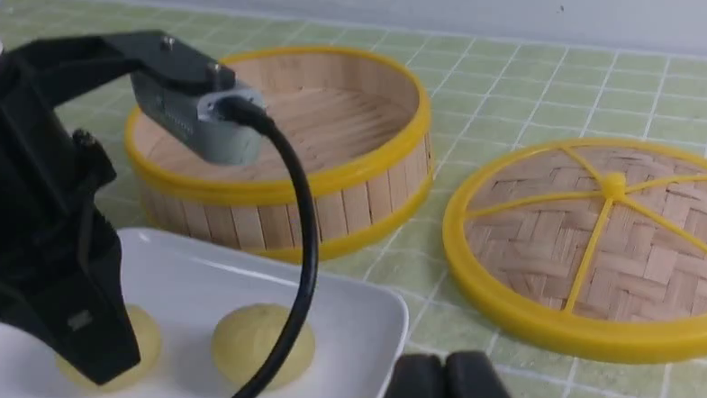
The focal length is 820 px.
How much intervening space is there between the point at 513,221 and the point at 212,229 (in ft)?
0.649

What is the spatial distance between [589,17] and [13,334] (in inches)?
22.77

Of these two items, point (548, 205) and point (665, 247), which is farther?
point (548, 205)

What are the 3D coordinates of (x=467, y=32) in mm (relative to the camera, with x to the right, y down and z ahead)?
(120, -175, 853)

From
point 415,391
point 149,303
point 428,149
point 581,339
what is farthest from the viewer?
point 428,149

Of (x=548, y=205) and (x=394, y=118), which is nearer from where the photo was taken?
(x=548, y=205)

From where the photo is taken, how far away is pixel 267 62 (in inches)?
26.84

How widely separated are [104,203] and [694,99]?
49.3 cm

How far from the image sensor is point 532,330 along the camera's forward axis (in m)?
0.461

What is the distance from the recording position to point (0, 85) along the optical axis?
28.4 centimetres

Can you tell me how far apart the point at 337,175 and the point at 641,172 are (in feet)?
0.680

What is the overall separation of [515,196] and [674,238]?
0.349ft

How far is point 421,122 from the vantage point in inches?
22.41

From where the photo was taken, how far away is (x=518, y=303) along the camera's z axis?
472mm

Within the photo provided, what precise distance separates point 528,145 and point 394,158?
0.156 m

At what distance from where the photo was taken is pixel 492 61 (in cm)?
78.9

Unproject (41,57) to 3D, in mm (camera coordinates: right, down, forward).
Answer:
(-113, -52, 308)

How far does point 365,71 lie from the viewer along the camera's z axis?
2.189 feet

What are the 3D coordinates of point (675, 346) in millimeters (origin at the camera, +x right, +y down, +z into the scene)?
(176, 81, 437)

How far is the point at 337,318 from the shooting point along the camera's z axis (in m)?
0.487

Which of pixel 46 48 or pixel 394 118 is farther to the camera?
pixel 394 118

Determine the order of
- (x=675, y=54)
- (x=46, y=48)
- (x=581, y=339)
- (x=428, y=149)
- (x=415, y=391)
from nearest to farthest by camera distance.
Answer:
1. (x=415, y=391)
2. (x=46, y=48)
3. (x=581, y=339)
4. (x=428, y=149)
5. (x=675, y=54)

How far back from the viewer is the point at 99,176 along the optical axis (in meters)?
0.328
